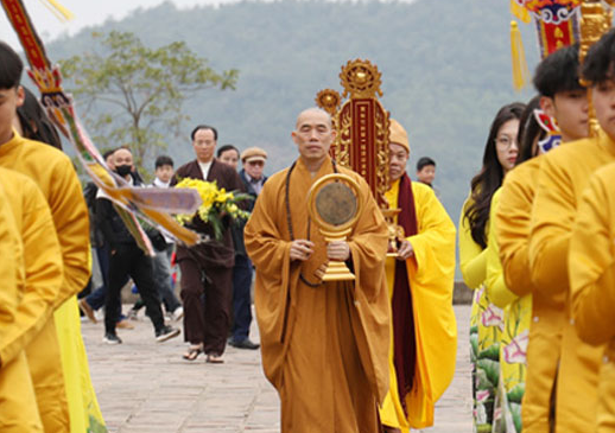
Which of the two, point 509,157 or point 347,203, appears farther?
point 347,203

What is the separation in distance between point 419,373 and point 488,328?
20.5 feet

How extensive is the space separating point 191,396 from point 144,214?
10.8 m

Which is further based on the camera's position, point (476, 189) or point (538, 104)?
point (476, 189)

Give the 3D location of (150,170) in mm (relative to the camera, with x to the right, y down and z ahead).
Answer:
(-3030, -892, 55943)

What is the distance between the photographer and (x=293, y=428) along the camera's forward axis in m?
15.6

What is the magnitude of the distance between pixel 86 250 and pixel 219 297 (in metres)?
16.7

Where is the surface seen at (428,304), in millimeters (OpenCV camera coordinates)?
(763, 557, 18418)

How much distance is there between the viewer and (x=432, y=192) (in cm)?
1907

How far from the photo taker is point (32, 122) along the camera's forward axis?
38.5 ft

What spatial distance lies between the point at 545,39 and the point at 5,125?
2.37m

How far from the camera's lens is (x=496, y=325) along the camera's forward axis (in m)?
11.7

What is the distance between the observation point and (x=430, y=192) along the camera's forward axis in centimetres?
1899

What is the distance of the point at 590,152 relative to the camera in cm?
798

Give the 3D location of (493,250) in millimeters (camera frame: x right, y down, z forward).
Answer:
(712, 132, 11152)

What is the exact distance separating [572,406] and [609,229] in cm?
66

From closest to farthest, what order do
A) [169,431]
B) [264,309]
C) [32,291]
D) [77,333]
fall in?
[32,291] → [77,333] → [264,309] → [169,431]

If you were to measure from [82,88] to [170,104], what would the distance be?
1.72 m

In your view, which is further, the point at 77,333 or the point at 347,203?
the point at 347,203

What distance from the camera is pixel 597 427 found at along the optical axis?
6.84 m

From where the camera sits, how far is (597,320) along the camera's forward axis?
22.9ft

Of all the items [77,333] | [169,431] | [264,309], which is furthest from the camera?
[169,431]

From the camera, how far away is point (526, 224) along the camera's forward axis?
8933mm
